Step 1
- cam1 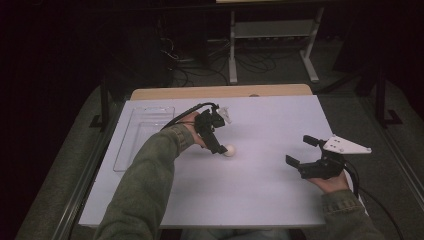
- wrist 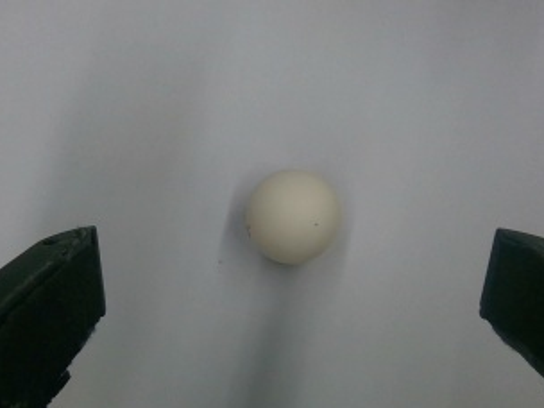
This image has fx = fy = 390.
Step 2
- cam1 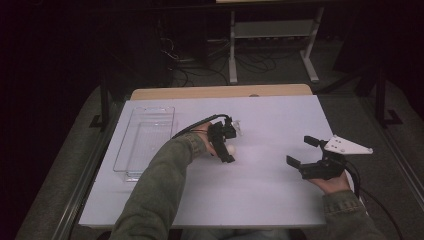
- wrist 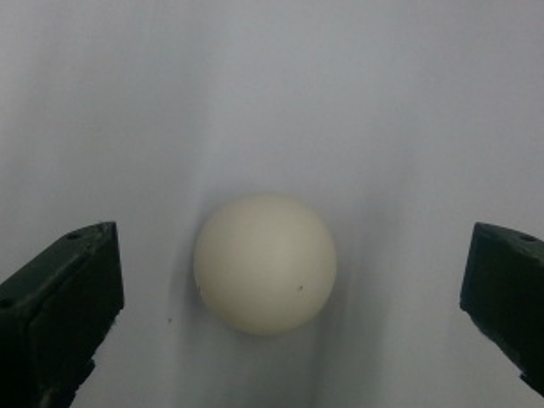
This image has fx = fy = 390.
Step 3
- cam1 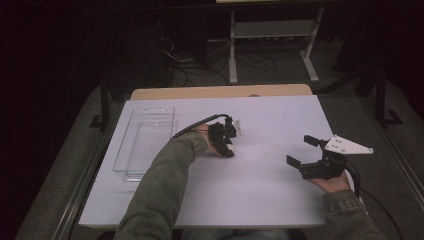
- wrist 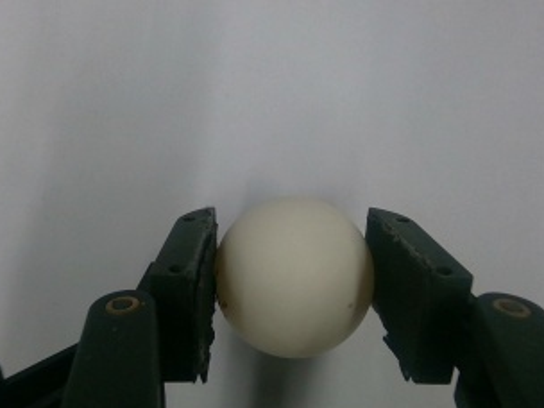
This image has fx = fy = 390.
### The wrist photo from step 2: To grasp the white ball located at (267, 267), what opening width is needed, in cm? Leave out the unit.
4.1

